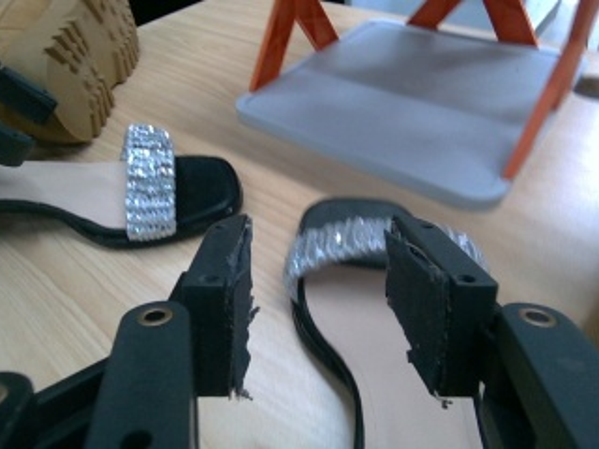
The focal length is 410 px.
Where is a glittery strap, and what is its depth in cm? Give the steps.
Position in the image: (146, 154)
Edge pixels: (128, 183), (174, 180)
Apparent size = √((174 − 128)² + (183 − 180)²) = 46 px
Real size ≈ 2.9 cm
Depth = focal length × real size / apparent size = 410 × 2.9 / 46 = 25.8 cm
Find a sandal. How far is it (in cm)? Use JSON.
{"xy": [182, 189], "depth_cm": 27.9}
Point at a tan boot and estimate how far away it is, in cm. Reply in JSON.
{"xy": [64, 42], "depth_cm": 33.2}
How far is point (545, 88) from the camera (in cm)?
25.6
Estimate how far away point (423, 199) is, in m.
0.281
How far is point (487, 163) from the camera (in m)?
0.288
